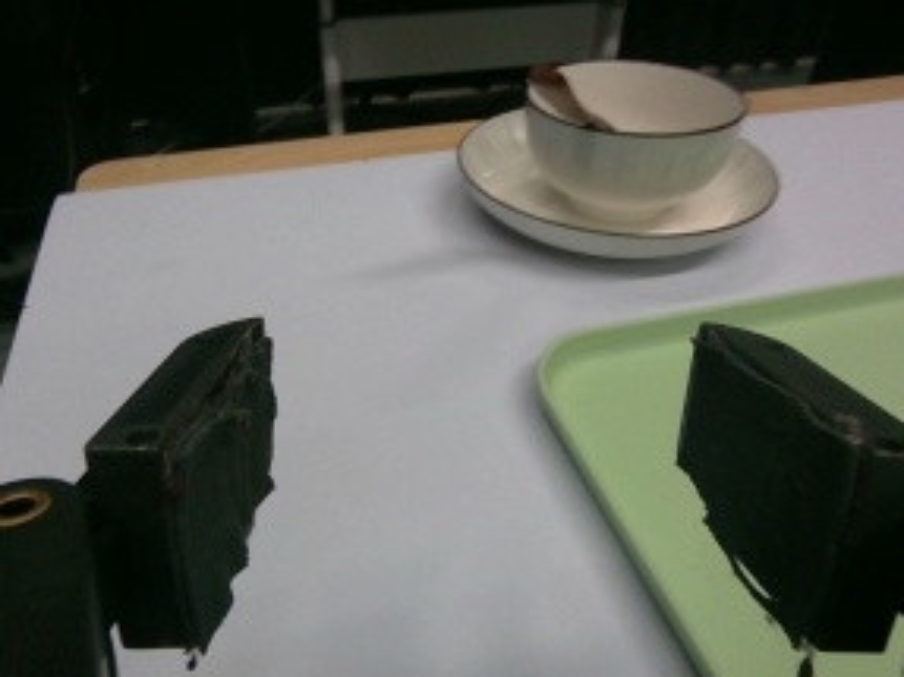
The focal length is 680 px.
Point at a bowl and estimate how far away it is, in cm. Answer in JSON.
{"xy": [625, 165], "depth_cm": 33.6}
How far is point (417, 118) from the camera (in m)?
2.137
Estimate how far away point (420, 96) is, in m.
2.247
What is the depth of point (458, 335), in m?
0.319
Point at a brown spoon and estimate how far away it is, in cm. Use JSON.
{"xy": [546, 80], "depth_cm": 39.5}
